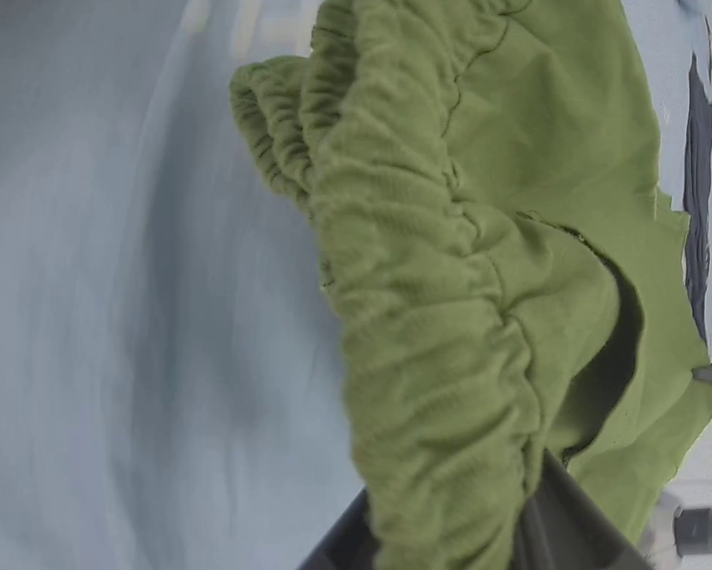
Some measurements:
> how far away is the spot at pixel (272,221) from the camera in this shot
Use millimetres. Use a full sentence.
The spot at pixel (272,221) is at a depth of 128 mm.
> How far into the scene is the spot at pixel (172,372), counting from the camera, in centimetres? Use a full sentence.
Looking through the camera, the spot at pixel (172,372) is about 11.7 cm away.
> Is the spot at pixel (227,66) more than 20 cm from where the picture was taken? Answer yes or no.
No
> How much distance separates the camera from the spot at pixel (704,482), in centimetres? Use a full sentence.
Relative to the camera, the spot at pixel (704,482) sits at a depth of 68.6 cm.
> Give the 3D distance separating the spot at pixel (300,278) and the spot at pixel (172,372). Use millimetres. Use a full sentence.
The straight-line distance between the spot at pixel (300,278) and the spot at pixel (172,372) is 51 mm.
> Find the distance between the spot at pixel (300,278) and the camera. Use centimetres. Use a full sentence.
From the viewpoint of this photo, the spot at pixel (300,278) is 13.7 cm away.
